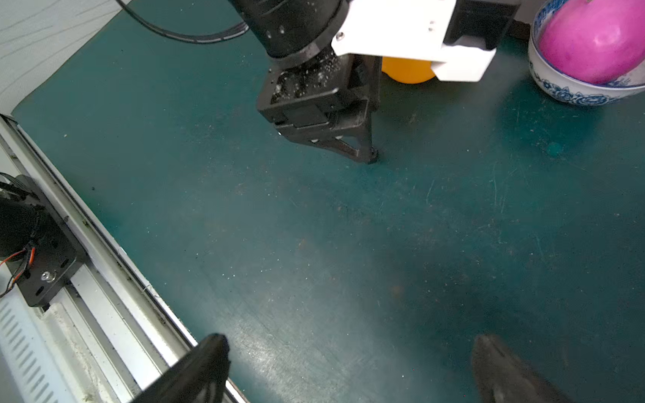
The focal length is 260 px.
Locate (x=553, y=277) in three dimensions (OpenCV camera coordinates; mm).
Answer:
(194, 60, 197)

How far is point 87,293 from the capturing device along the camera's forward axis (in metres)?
0.305

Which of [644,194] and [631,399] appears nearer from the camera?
[631,399]

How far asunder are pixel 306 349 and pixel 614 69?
13.47 inches

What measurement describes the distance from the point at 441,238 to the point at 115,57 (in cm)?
58.7

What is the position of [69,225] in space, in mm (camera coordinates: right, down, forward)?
(-312, 29, 345)

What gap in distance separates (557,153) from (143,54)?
1.982 ft

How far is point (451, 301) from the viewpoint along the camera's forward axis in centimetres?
21.0

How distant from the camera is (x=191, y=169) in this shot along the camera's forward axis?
1.111ft

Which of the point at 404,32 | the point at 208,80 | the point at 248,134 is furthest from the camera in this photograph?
the point at 208,80

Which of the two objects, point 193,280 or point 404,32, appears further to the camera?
point 193,280

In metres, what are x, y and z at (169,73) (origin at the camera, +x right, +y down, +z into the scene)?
(-0.237, -0.187, 0.424)

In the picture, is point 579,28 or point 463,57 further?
point 579,28

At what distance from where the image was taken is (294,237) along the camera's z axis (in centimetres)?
27.0

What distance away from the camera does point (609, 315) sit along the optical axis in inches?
7.02

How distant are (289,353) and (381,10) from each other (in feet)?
0.821

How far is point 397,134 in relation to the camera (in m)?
0.286

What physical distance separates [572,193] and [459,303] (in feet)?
0.469

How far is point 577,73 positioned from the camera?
0.206 meters

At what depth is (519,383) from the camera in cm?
6.7

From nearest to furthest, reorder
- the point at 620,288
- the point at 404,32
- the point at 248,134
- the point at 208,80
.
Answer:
the point at 404,32 → the point at 620,288 → the point at 248,134 → the point at 208,80

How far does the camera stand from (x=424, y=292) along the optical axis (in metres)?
0.219

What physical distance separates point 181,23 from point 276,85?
412 millimetres
